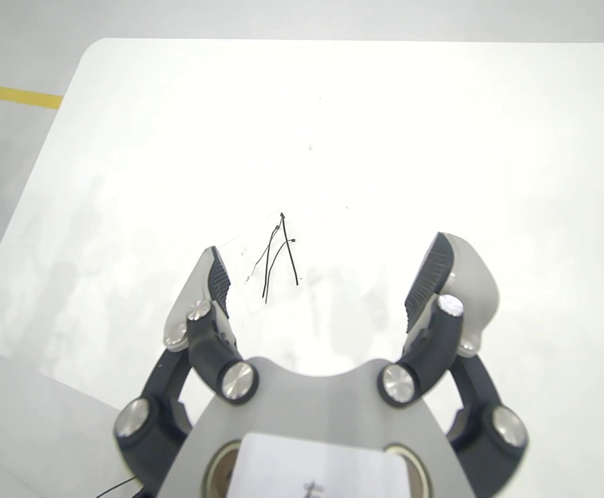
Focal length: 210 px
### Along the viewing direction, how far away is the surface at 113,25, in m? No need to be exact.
~0.44 m

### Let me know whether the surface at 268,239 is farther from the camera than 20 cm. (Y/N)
Y

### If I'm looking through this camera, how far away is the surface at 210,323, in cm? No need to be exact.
~8 cm

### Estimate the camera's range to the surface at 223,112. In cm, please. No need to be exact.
~34 cm

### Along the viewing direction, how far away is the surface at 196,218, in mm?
~317 mm

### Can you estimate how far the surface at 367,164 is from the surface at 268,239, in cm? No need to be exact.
~17 cm

